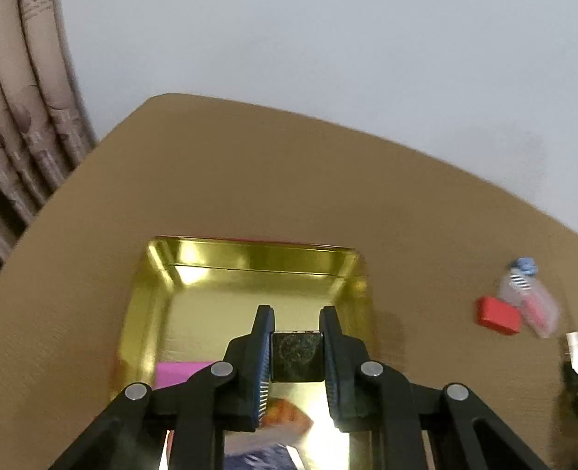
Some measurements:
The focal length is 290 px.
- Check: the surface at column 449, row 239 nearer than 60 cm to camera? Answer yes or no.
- Yes.
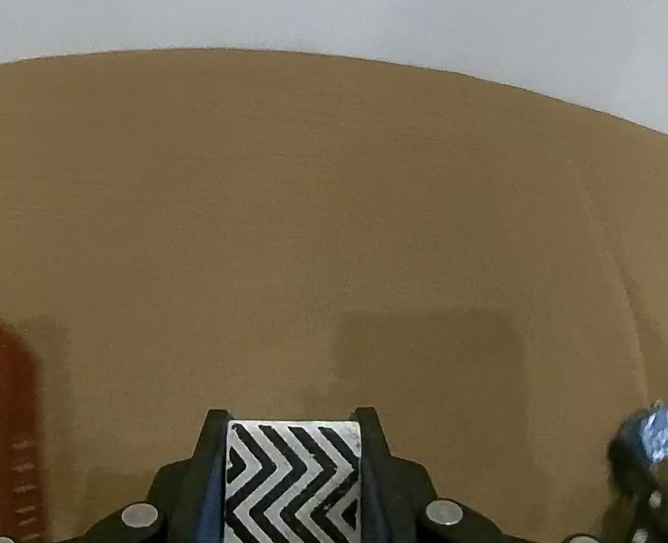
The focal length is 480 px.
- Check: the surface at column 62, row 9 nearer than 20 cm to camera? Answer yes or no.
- No.
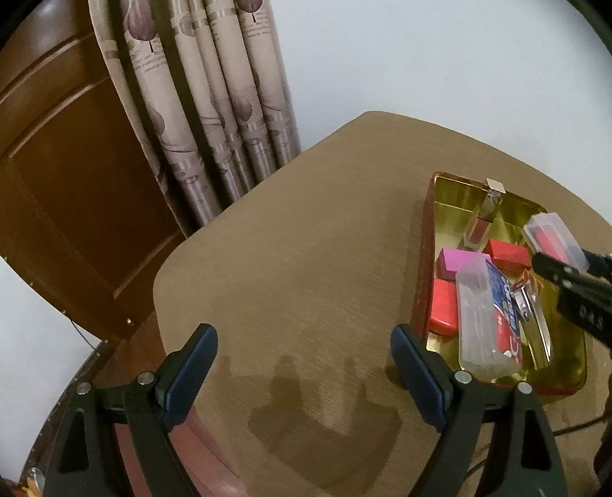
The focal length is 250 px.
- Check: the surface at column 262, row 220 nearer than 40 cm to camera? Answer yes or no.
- Yes.
